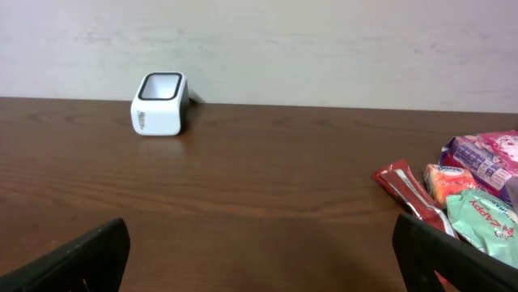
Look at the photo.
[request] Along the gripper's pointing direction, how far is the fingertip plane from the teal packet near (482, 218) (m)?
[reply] 0.140 m
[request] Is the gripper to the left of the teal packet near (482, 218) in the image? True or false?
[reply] True
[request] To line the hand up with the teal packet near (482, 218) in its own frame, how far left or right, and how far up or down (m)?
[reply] Right 0.229 m, down 0.107 m
